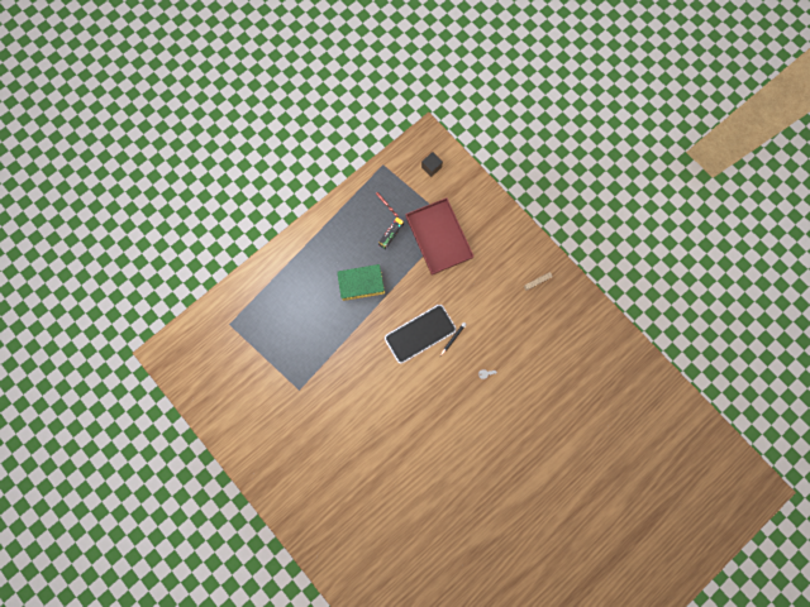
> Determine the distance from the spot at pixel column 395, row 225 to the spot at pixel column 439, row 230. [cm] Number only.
10.3
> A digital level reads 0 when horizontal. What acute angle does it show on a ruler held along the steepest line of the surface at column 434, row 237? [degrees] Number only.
0
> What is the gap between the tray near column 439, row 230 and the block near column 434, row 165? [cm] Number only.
6.5
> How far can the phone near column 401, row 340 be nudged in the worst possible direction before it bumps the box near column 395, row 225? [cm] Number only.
16.9
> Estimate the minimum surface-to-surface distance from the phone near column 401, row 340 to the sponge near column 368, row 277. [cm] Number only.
8.3
